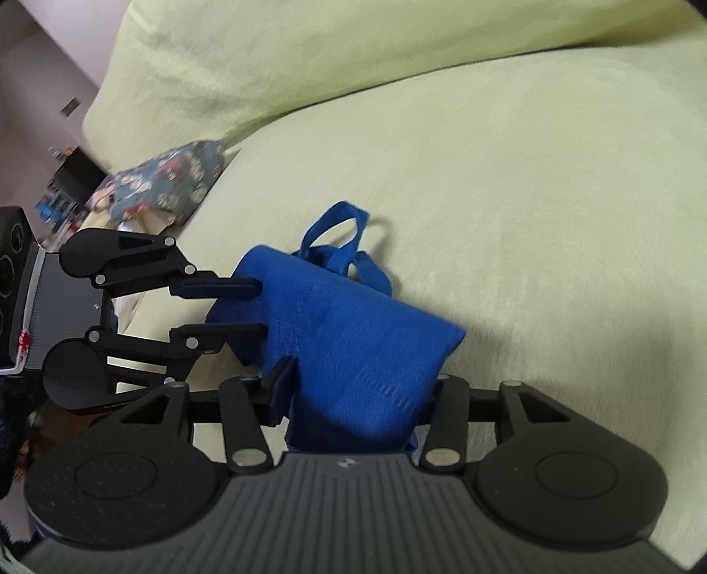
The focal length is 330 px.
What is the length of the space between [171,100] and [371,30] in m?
0.500

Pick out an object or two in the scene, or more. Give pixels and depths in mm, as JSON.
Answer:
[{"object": "floral cushion", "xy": [168, 181], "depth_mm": 448}, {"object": "bag", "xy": [353, 335], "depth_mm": 119}]

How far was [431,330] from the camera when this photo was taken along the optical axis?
105 mm

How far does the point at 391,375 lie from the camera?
10.1cm

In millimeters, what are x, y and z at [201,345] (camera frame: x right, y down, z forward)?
(-82, 33, 170)

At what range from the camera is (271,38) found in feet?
1.254

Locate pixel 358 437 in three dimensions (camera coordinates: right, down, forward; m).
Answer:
(0.004, 0.049, 0.098)

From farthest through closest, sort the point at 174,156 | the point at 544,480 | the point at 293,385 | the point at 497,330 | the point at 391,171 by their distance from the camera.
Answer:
1. the point at 174,156
2. the point at 391,171
3. the point at 497,330
4. the point at 293,385
5. the point at 544,480

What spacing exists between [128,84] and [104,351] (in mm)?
802

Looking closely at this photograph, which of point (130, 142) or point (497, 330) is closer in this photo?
point (497, 330)

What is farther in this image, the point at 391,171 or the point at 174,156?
the point at 174,156

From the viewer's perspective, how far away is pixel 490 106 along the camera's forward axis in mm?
240

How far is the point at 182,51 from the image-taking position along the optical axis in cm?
44.1

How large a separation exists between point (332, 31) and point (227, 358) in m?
0.429

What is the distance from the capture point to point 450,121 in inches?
10.12

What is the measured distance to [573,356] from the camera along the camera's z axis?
0.373 ft

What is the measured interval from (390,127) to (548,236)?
216 millimetres

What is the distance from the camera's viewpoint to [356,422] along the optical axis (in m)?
0.099
